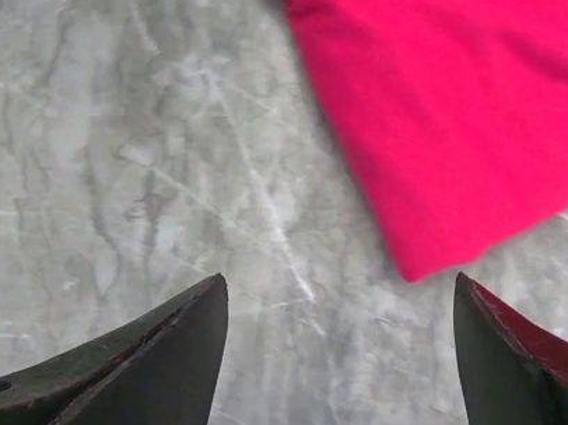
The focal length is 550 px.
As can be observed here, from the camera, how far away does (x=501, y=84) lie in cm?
20.0

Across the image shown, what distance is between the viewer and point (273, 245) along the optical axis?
8.27 inches

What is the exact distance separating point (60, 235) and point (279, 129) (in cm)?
8.5

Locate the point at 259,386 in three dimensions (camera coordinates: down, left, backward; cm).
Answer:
(6.8, 0.9, -21.6)

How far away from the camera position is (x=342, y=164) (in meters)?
0.209

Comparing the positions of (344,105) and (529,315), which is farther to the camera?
(529,315)

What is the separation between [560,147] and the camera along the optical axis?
20.4 centimetres

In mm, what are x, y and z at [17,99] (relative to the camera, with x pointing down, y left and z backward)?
(-37, 88, -196)

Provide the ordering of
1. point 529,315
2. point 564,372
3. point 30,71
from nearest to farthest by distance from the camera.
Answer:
point 564,372
point 30,71
point 529,315

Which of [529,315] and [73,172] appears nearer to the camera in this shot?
[73,172]

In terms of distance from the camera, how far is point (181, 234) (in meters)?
0.206

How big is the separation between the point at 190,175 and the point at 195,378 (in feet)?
0.313

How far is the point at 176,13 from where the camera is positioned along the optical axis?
0.647 feet

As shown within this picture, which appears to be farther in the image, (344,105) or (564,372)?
(344,105)

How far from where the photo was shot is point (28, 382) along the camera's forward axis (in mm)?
84

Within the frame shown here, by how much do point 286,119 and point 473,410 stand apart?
0.410 ft

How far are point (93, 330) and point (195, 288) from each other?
88 millimetres

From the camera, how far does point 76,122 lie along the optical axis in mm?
198

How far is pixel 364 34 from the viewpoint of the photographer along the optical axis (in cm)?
19.6

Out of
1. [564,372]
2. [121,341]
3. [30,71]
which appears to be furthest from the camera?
[30,71]

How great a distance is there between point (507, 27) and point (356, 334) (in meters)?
0.133

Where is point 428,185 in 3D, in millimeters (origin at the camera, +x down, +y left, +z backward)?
(-10, -53, -197)

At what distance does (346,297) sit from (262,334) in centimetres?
3.5
